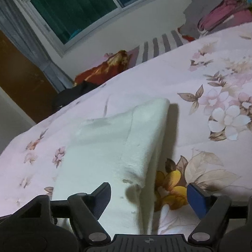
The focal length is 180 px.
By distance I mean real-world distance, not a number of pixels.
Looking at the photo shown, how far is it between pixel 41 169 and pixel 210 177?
0.399 metres

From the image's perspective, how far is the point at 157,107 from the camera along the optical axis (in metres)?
0.267

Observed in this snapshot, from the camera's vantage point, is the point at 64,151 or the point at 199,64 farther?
the point at 64,151

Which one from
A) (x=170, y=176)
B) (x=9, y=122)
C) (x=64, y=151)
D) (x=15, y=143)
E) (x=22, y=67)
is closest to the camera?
(x=170, y=176)

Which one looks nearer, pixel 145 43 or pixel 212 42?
pixel 212 42

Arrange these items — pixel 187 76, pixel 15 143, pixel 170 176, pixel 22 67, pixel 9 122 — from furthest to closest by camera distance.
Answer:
pixel 9 122 → pixel 22 67 → pixel 15 143 → pixel 187 76 → pixel 170 176

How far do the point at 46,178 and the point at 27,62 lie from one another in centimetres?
212.9

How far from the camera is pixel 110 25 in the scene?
5.432 feet

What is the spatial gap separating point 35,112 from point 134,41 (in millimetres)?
1786

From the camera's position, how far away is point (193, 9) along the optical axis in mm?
1154

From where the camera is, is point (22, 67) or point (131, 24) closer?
point (131, 24)

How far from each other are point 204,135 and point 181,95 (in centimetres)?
10.6

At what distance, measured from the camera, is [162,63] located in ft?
1.346

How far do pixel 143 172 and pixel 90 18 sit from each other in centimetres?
198.6

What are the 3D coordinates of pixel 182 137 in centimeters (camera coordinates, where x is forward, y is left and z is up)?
(23.1, -7.6, -1.6)

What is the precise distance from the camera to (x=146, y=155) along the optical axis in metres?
0.203

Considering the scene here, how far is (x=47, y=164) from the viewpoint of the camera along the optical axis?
403mm

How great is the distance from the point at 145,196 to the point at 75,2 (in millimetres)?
2073

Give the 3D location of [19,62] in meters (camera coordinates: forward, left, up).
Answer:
(1.914, 1.439, 0.867)

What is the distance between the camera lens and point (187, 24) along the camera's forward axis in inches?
51.95

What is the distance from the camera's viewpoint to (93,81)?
4.310ft

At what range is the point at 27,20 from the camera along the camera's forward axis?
5.177ft

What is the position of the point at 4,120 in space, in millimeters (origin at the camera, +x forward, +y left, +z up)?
(2276, 1918, 138)
